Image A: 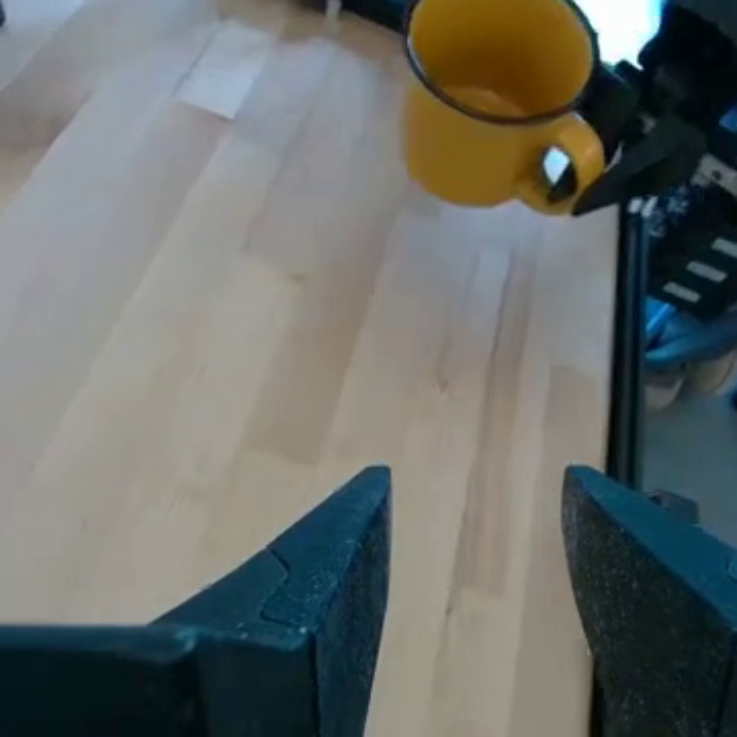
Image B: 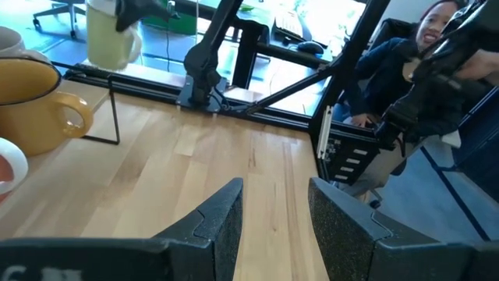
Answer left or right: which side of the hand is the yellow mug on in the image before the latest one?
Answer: right
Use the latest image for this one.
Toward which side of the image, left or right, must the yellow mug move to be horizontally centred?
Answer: right
